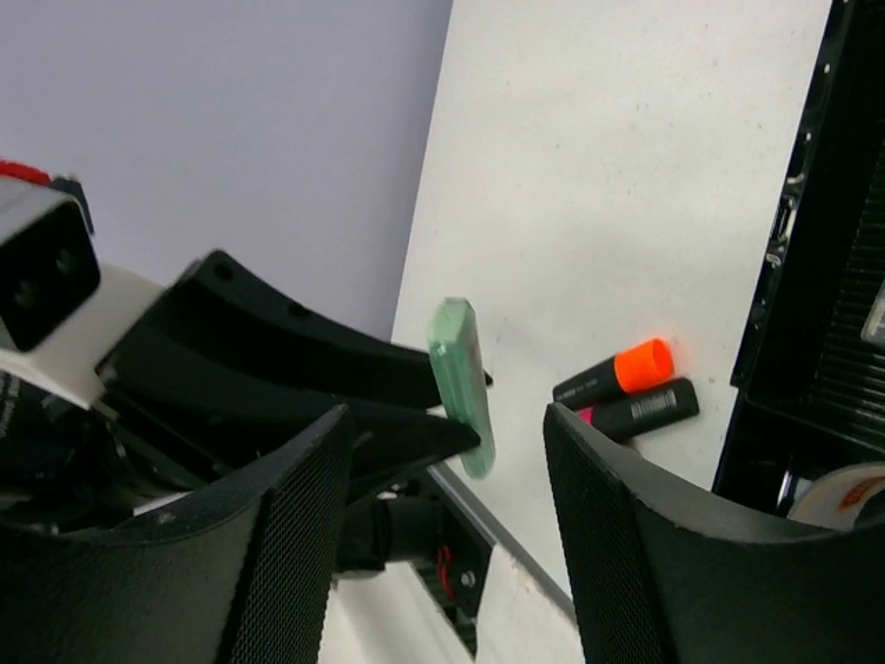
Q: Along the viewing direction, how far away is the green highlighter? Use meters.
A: 0.168 metres
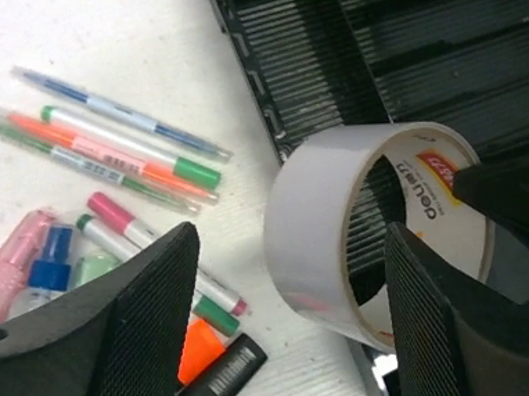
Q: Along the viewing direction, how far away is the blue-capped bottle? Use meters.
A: 0.314 metres
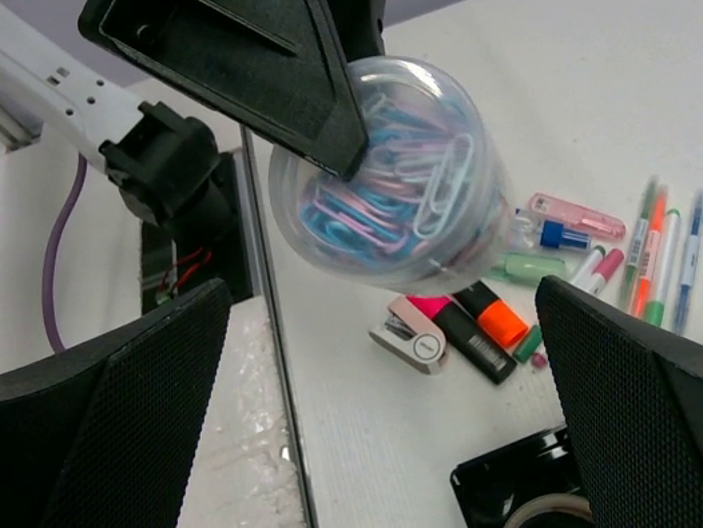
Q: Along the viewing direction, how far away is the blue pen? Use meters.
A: 0.433 metres
